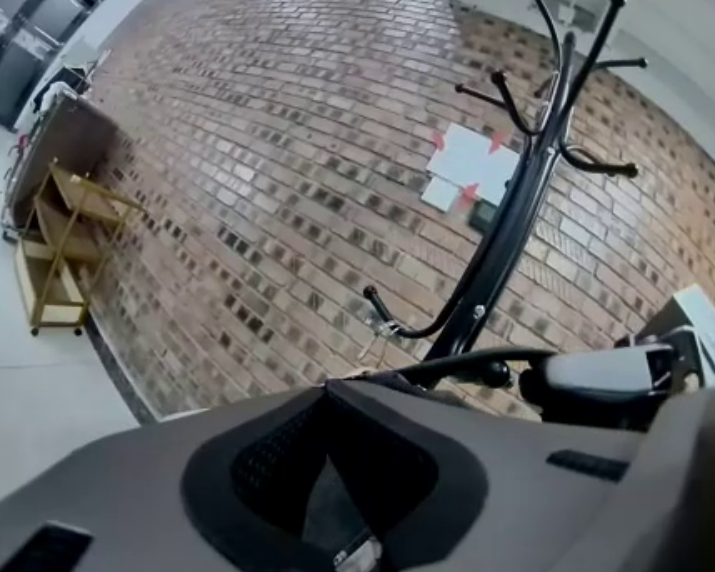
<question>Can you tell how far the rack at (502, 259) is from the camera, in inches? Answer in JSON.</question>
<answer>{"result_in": 11.0}</answer>
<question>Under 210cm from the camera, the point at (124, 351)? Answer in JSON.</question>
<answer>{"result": true}</answer>
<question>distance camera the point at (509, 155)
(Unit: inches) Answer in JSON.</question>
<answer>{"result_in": 26.7}</answer>
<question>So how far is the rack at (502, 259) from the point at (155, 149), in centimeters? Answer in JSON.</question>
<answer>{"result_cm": 153.4}</answer>
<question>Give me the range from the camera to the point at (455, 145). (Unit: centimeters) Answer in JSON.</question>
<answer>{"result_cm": 70.7}</answer>
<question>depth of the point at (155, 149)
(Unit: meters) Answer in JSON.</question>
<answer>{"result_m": 0.942}</answer>
